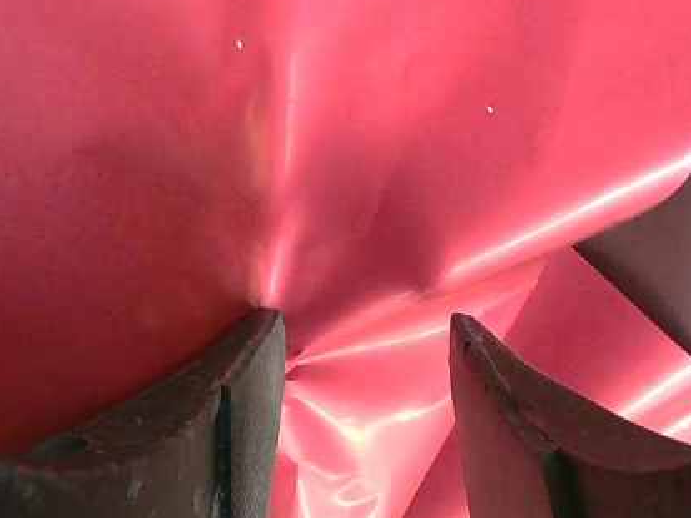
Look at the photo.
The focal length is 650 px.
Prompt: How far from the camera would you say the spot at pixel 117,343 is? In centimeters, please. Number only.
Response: 12.1

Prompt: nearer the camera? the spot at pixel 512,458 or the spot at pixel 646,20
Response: spot at pixel 512,458

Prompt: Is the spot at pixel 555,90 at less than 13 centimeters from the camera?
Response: No

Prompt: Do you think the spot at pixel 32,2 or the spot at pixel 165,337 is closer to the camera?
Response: spot at pixel 32,2

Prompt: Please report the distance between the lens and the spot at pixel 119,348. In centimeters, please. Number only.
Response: 12.2

